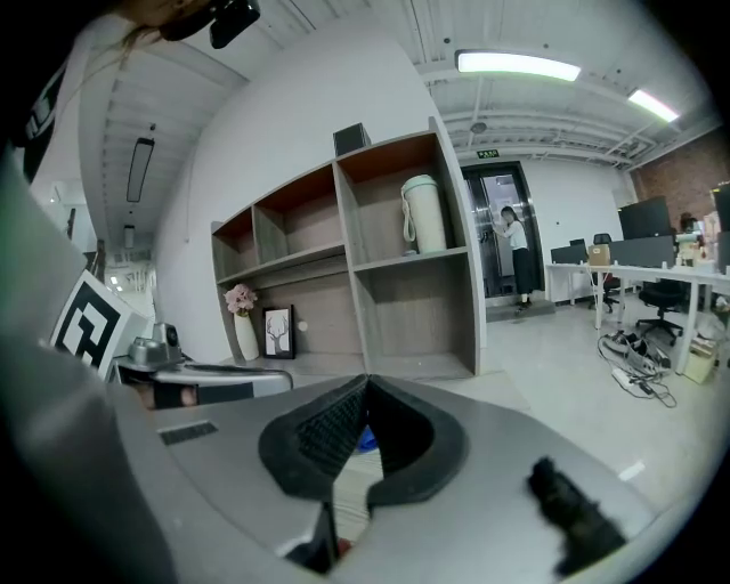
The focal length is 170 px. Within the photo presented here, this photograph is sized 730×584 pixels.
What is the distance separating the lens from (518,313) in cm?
217.2

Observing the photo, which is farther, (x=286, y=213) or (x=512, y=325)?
(x=512, y=325)

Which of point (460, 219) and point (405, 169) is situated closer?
point (460, 219)

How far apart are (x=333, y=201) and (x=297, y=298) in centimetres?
36.5

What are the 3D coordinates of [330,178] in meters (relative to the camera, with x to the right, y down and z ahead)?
(-0.110, -0.319, 0.426)

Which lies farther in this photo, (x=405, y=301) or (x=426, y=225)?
(x=405, y=301)

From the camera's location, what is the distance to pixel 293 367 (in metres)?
0.51

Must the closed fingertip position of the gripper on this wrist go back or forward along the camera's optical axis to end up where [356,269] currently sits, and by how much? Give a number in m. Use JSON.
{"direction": "forward", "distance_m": 0.272}

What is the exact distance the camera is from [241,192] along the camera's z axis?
66.5cm

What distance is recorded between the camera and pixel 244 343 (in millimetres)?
585

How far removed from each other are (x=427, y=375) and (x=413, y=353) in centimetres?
12.1

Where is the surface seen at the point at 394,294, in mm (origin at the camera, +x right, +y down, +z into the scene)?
(72, 9, 493)

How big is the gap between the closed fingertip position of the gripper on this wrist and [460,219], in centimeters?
34.1

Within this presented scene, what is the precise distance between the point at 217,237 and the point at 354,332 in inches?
27.46

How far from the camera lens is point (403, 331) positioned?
49.6cm

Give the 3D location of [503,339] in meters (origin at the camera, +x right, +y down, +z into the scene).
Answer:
(1.641, 0.581, 1.748)

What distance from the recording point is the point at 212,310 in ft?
2.14

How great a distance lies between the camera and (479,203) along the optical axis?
8.441 feet

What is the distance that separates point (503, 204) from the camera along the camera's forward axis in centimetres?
243.1

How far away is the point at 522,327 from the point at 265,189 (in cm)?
297.0

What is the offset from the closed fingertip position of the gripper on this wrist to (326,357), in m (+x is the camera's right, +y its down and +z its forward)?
(-0.140, 0.175, 0.457)

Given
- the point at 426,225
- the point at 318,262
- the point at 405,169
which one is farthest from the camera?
the point at 318,262

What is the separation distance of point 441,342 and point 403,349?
116 millimetres

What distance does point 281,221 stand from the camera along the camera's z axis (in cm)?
56.9

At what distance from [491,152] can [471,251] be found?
278.6 centimetres

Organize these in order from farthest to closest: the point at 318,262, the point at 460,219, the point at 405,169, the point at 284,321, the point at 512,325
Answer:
the point at 512,325, the point at 284,321, the point at 318,262, the point at 405,169, the point at 460,219

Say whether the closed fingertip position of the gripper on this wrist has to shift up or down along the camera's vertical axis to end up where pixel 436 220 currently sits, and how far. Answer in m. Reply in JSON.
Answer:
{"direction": "up", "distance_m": 0.217}
